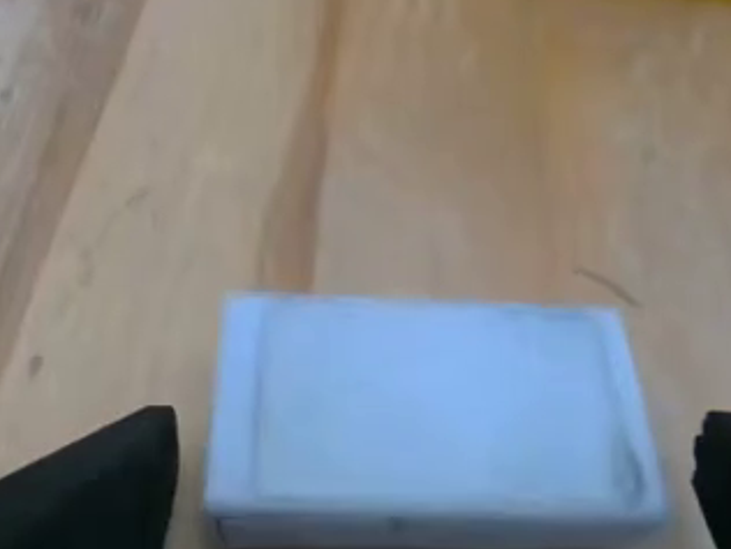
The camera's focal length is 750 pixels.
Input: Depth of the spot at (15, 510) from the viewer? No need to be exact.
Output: 0.07 m
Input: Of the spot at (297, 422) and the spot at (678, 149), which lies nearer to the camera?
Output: The spot at (297, 422)
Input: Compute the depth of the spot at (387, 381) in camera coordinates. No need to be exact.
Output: 0.11 m
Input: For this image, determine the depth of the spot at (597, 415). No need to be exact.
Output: 0.11 m
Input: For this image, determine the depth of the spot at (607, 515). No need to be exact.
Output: 0.10 m
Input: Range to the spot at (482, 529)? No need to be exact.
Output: 0.10 m
